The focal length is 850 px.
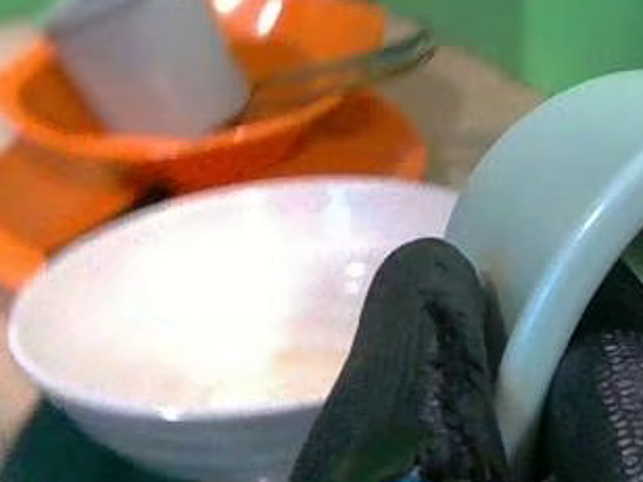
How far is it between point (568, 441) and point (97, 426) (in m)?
0.19

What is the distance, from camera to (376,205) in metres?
0.32

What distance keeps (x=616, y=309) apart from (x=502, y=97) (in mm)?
425

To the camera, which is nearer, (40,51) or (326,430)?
(326,430)

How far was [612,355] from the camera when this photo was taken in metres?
0.07

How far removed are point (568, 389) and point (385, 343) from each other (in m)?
0.01

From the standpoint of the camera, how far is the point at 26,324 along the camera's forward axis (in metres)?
0.27

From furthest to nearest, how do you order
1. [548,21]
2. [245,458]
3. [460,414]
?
[548,21] → [245,458] → [460,414]

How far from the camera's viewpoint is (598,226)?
0.07 meters

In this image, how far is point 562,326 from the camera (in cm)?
6.8

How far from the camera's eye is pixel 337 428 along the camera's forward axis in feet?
0.21

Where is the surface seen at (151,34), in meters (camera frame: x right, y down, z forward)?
(-0.074, -0.091, 0.385)

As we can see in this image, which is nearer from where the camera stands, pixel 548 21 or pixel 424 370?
pixel 424 370

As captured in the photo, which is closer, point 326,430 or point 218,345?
point 326,430

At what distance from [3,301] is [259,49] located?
178mm

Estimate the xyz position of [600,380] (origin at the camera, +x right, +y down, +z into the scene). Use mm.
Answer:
(22, 11, 65)

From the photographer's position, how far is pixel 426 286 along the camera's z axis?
76 mm

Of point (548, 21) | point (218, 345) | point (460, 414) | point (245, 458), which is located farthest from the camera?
point (548, 21)

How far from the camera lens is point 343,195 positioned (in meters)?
0.32

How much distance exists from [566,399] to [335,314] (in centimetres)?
24.5

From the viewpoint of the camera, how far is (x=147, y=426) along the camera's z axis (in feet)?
0.71

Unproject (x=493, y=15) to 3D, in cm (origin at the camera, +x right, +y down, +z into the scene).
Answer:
(9.8, -12.9, 47.4)
